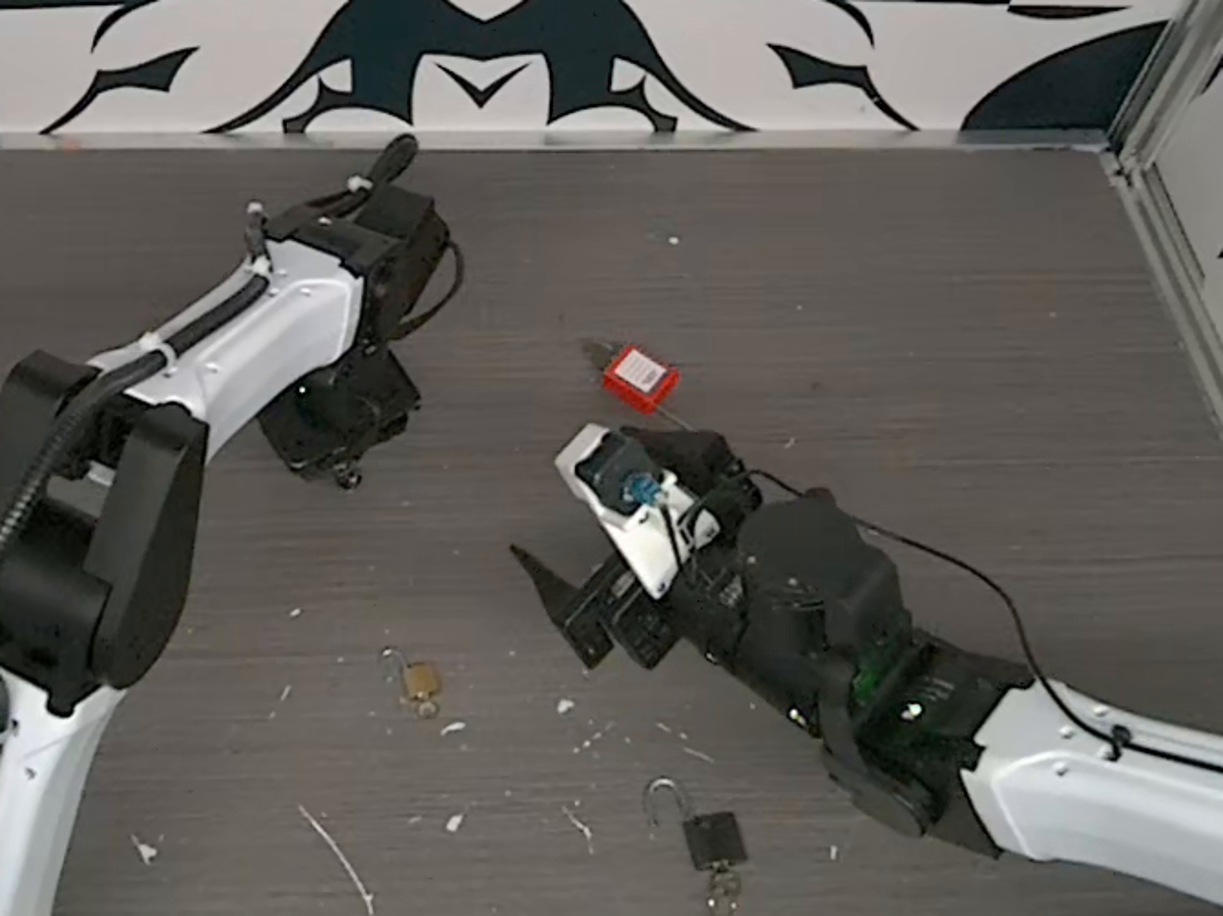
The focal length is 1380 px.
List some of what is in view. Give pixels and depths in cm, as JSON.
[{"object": "black padlock", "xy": [718, 845], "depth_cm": 85.1}]
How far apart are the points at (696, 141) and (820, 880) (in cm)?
66.2
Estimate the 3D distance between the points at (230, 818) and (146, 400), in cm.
39.9
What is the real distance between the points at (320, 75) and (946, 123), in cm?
58.7
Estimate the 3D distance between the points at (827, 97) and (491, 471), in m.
0.505
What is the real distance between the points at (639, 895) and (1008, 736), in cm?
32.5
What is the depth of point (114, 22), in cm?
118.4
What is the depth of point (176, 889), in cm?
84.6
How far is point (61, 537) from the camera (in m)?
0.593
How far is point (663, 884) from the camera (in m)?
0.850
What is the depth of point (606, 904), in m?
0.837
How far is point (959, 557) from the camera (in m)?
0.727
